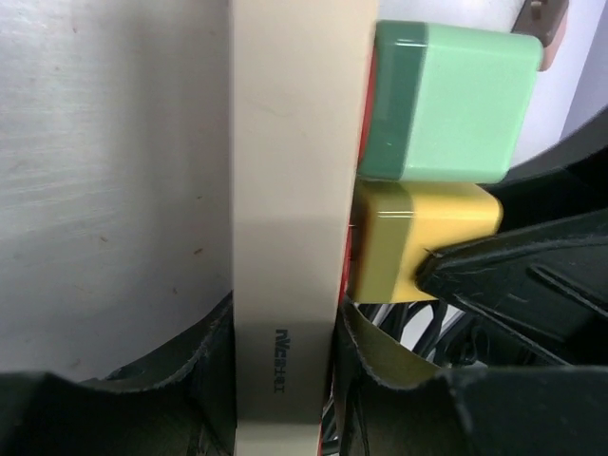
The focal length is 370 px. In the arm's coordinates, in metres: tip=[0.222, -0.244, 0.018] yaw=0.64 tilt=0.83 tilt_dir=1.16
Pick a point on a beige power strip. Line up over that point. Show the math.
Beige power strip: at (300, 51)
Going straight down, the gripper lands at: (262, 274)
Error right in the picture ≈ -0.022 m, after correcting for the viewing angle (in raw pixels, the point is right of the landing spot)
Error up in the picture ≈ 0.088 m
Picture right, in the arm's axes = (cos(yaw), sin(yaw)) = (cos(0.64), sin(0.64)) = (0.802, 0.597)
Picture up, in the arm's axes = (-sin(yaw), cos(yaw)) = (-0.597, 0.802)
Move = error right × picture right + error up × picture up = -0.022 × (0.802, 0.597) + 0.088 × (-0.597, 0.802) = (-0.070, 0.057) m
New position = tip + move = (0.222, -0.244) + (-0.070, 0.057) = (0.152, -0.187) m
Length of the move = √((-0.070)² + 0.057²) = 0.090 m
Already lined up (within 0.02 m)? 0.090 ≥ 0.02, so no
